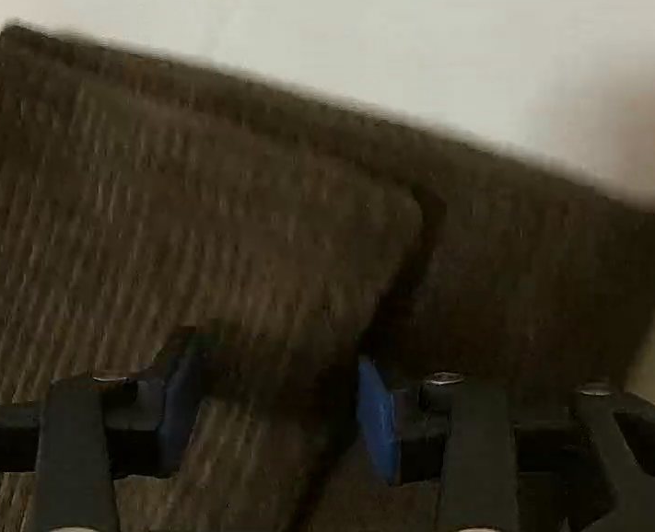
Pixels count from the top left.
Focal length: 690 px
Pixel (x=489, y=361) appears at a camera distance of 13.7 cm.
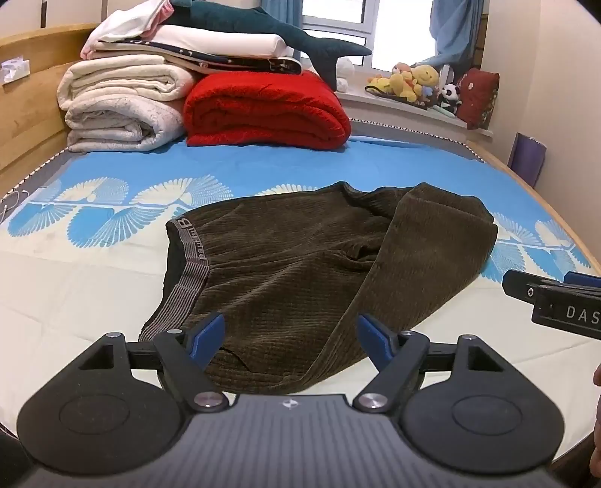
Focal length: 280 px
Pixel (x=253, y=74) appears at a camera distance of 81.0 cm.
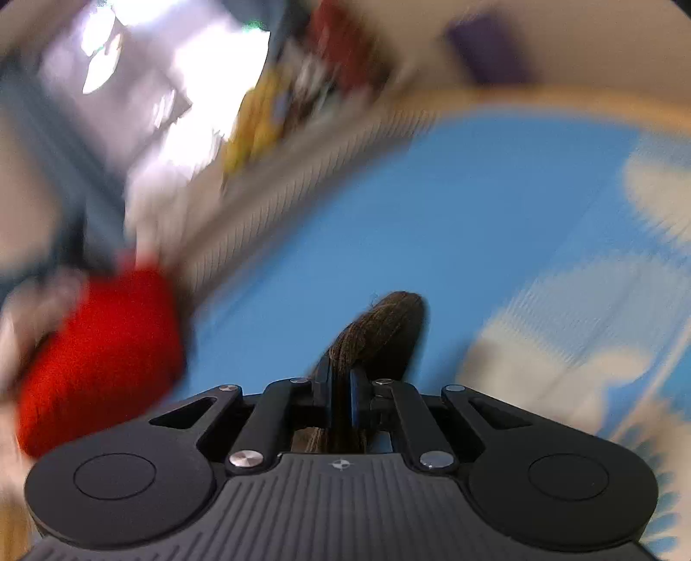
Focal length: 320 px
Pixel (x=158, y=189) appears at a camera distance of 91.8 cm.
